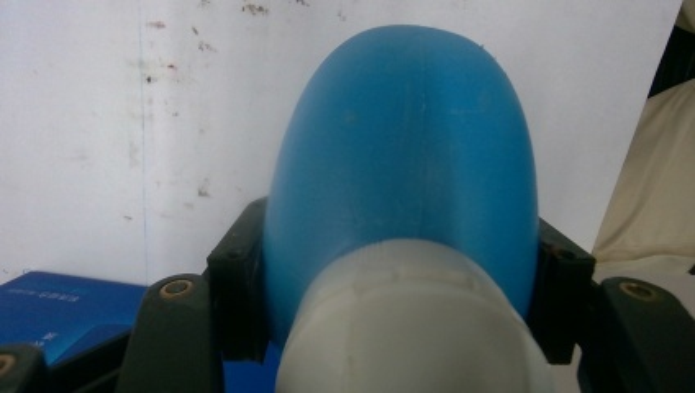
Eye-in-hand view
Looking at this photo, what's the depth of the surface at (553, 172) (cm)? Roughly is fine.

It's 22 cm away.

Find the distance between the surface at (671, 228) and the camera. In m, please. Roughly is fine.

About 0.33 m from the camera.

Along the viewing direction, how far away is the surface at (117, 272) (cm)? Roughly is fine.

Around 25 cm.

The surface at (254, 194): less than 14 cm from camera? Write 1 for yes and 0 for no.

0

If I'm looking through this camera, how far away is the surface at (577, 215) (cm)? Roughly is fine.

Its depth is about 22 cm.

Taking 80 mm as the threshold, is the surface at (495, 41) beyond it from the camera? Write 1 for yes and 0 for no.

1

